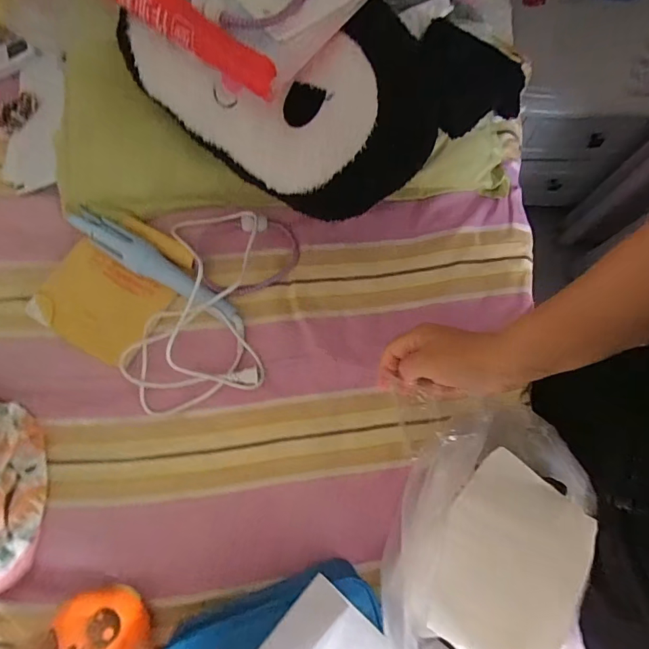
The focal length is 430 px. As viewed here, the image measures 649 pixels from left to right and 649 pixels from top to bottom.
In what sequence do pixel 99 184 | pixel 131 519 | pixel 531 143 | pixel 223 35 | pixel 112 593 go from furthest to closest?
pixel 531 143
pixel 99 184
pixel 131 519
pixel 112 593
pixel 223 35

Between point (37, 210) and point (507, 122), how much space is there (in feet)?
2.675

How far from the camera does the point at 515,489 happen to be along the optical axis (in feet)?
1.759

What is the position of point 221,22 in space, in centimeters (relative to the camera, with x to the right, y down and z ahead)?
(-11.5, -33.9, 48.6)

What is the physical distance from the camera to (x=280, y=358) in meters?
0.668

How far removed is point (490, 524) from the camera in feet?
1.751

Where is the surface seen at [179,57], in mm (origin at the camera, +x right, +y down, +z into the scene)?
(-181, -332, 540)

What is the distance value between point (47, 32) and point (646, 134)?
3.768 ft

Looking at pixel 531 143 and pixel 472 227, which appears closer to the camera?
pixel 472 227

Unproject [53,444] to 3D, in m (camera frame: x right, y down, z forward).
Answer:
(-0.399, 0.176, 0.639)

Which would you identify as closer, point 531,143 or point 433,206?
point 433,206

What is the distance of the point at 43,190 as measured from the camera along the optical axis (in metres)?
0.725

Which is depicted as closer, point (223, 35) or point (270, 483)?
point (223, 35)

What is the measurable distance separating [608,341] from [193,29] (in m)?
0.522

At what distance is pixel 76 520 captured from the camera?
617 millimetres

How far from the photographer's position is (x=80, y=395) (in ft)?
2.153

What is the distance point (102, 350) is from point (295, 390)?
30.8 centimetres

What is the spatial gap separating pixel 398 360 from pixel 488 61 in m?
0.517

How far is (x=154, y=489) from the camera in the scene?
62.7cm

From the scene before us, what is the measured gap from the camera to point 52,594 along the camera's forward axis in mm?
591

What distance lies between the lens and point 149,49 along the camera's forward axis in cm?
55.6

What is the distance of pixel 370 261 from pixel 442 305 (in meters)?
0.139

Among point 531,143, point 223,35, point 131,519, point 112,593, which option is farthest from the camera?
point 531,143
